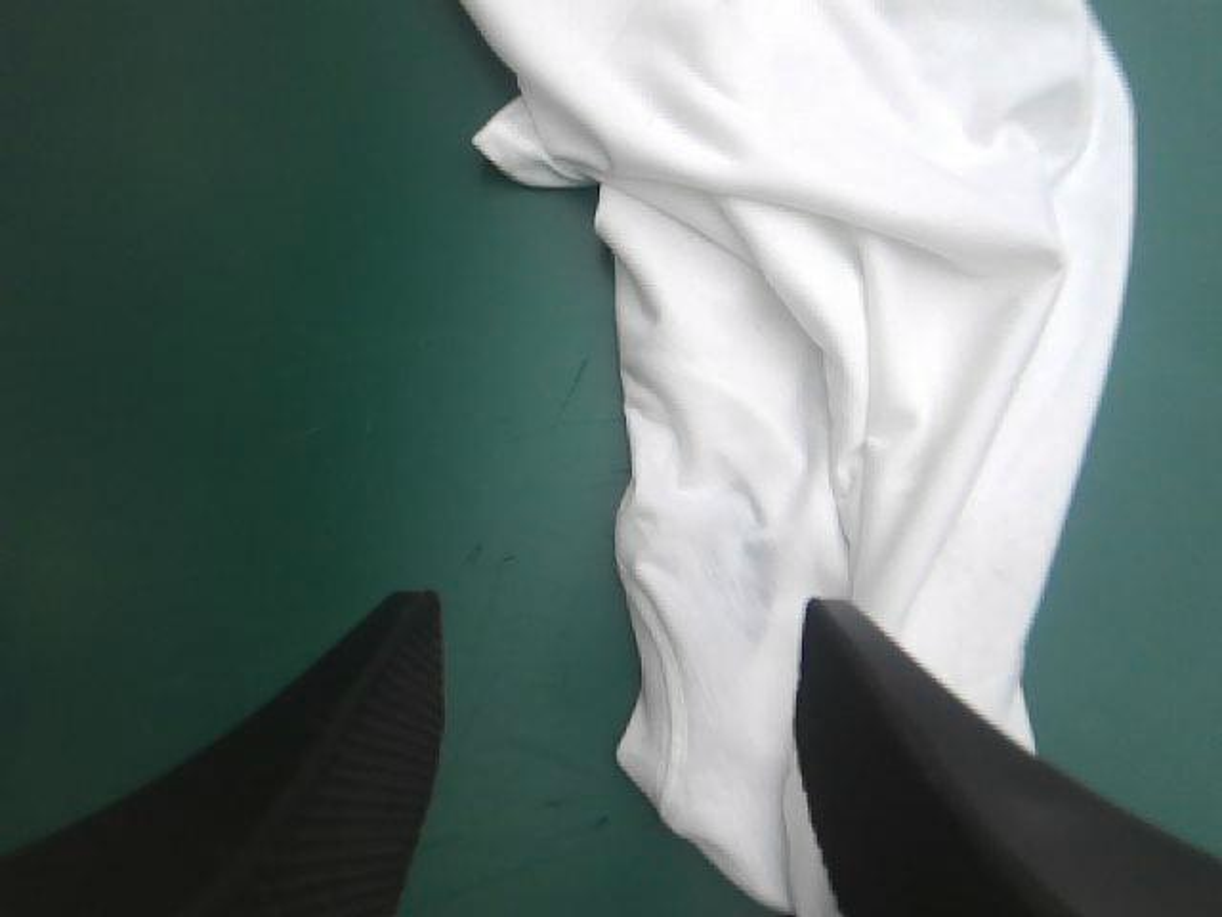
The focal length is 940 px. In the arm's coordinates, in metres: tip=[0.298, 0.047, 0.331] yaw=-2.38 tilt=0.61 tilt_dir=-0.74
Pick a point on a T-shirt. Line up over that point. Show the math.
T-shirt: pixel (860, 251)
Going straight down, the gripper lands at: (634, 656)
Gap right in the picture ≈ 0.085 m
Gap up in the picture ≈ 0.155 m
Picture right, in the arm's axes = (cos(yaw), sin(yaw)) = (cos(-2.38), sin(-2.38)) = (-0.724, -0.690)
Picture up, in the arm's axes = (-sin(yaw), cos(yaw)) = (0.690, -0.724)
Move = gap right × picture right + gap up × picture up = 0.085 × (-0.724, -0.690) + 0.155 × (0.690, -0.724) = (0.045, -0.171) m
New position = tip + move = (0.298, 0.047) + (0.045, -0.171) = (0.343, -0.124) m
Distance to move = √(0.045² + (-0.171)²) = 0.177 m
Already lined up (within 0.02 m)? 0.177 ≥ 0.02, so no
